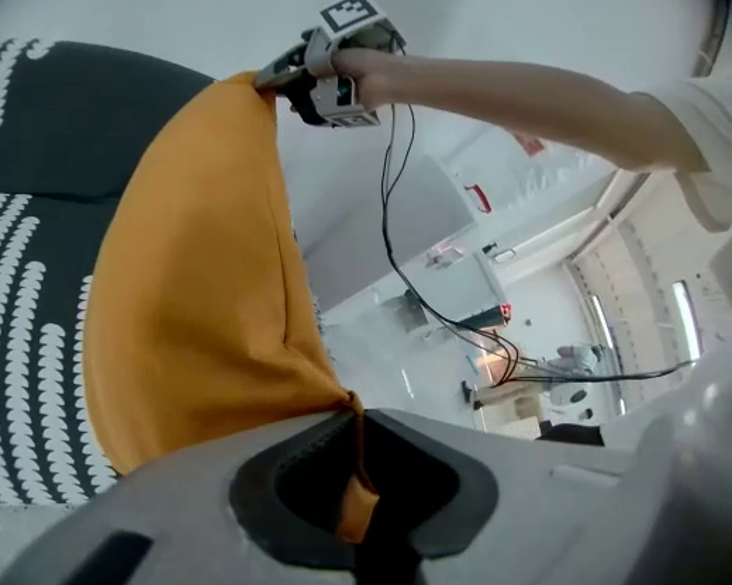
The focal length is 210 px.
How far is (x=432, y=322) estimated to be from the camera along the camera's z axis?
1.71 metres

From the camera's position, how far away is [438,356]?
2085mm

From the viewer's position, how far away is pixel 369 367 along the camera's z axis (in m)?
1.36

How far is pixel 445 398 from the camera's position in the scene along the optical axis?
1887 mm

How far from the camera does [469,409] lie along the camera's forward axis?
2.17 meters

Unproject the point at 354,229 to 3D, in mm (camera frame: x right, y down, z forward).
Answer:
(-44, -238, 792)

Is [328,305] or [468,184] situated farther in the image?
[328,305]

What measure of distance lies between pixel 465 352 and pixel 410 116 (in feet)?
9.07

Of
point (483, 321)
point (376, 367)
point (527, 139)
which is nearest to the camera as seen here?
point (527, 139)

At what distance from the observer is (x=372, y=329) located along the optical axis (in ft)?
5.03

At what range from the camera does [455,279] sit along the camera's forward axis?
5.064ft

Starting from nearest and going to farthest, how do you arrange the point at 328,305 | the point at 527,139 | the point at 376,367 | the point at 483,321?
the point at 527,139 < the point at 328,305 < the point at 376,367 < the point at 483,321

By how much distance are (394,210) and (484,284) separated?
42.18 inches

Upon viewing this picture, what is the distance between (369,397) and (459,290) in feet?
3.30

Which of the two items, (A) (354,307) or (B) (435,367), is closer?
(A) (354,307)

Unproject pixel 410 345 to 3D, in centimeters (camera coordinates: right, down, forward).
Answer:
(39.0, 46.0, 180.5)

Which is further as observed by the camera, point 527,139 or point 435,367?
point 435,367

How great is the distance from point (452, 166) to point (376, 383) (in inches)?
50.45

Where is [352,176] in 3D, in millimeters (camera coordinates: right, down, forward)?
(-42, -386, 661)

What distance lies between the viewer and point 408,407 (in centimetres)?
148.1

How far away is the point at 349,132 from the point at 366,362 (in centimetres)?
124.6

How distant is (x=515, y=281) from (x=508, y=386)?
3.15 m

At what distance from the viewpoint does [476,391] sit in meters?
2.16
